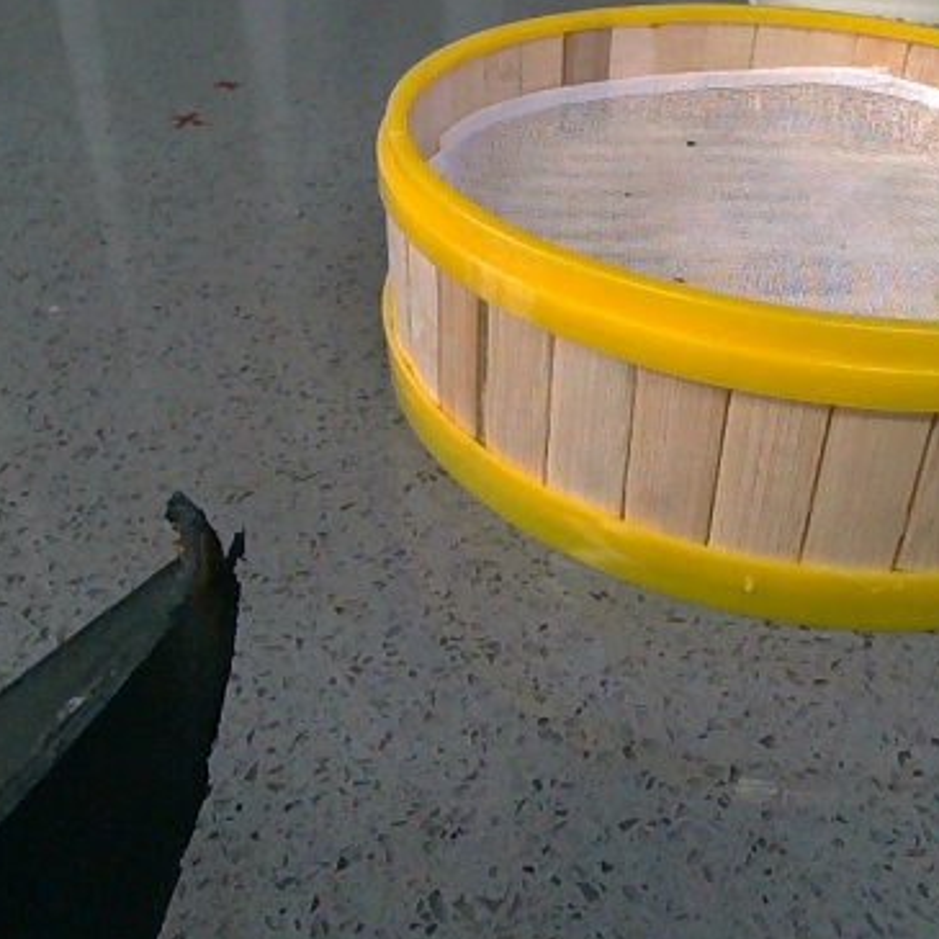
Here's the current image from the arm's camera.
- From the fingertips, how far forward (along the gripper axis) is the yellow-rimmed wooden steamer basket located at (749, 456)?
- 0.074 meters.
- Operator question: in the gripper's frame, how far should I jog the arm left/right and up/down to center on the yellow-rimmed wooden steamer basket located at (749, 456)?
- Right 0.025 meters; down 0.037 meters.
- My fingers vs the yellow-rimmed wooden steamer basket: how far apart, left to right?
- Right 0.025 meters.
